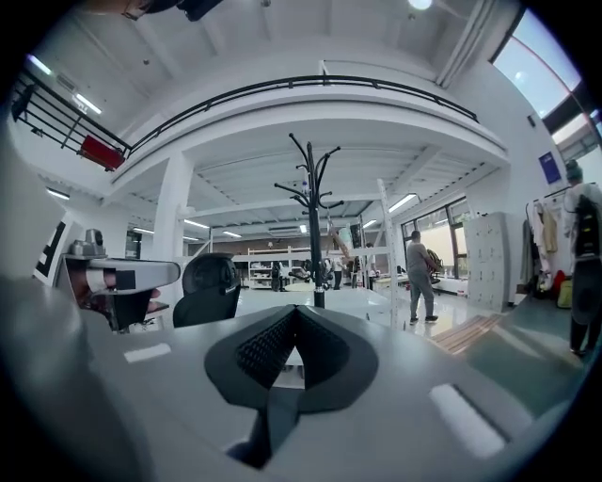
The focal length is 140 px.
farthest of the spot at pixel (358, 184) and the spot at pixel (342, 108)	The spot at pixel (358, 184).
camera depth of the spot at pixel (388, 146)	164.1 cm.
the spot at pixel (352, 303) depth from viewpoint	99.6 cm.
